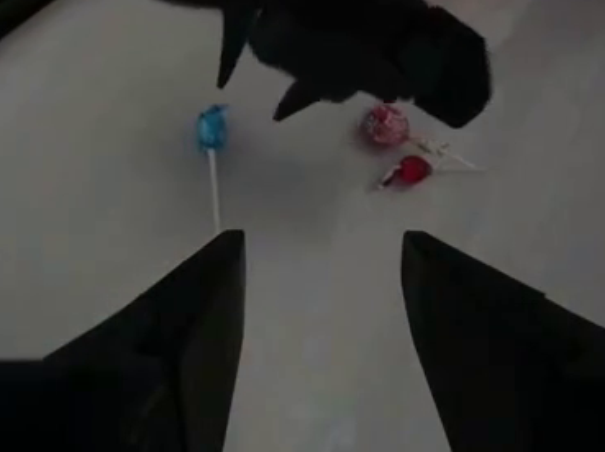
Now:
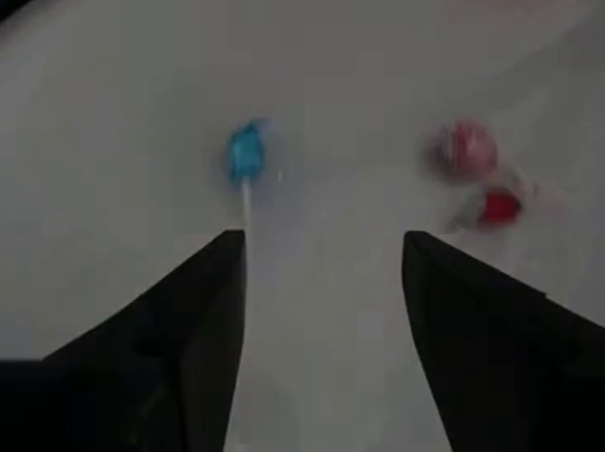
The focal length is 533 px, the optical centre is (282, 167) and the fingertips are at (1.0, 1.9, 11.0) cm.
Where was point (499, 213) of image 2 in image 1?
[413, 177]
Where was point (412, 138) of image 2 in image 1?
[342, 118]
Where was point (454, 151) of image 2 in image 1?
[374, 127]
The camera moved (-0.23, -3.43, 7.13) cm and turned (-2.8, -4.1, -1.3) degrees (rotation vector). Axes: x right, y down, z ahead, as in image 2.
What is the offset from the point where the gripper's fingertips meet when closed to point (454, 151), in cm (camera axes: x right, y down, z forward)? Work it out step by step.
In image 1: (374, 127)
Lens distortion: small
With the camera's turn undone = (374, 127) rotated by (2.8, 4.1, 1.3) degrees = (416, 102)
Shift in y = 102 - 151 = -49 px
Pixels from centre = 102 - 167 = -65 px
Depth = (focal length * move down - pixels from centre * move ahead) / shift = (533 * (-3.43) - (-65) * 7.13) / (-49) = (-1828.19 - (-463.45)) / (-49) = -1364.74 / (-49) = 27.9 cm
Right of the camera = (x - centre x) * depth / focal length = (454 - 282) * 27.9 / 533 = 9.0 cm
Down from the camera = (y - centre y) * depth / focal length = (151 - 167) * 27.9 / 533 = -0.8 cm
From the fingertips = (right, down, depth) - fingertips = (9.0, -0.8, 27.9) - (1.0, 1.9, 11.0) = (8.0, -2.7, 16.9) cm
Is that point where the fingertips would close? no
